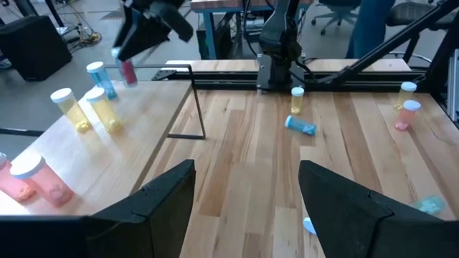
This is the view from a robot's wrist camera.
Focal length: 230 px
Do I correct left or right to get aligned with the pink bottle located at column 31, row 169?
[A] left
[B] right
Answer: [A] left
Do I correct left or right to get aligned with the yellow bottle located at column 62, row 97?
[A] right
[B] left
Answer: [B] left
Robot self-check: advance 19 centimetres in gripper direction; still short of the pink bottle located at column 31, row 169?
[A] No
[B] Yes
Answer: [A] No
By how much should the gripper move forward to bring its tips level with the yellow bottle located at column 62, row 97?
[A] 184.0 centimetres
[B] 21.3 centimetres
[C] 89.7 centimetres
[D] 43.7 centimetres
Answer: [B] 21.3 centimetres
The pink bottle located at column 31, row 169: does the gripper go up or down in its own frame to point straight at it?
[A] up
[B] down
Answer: [B] down
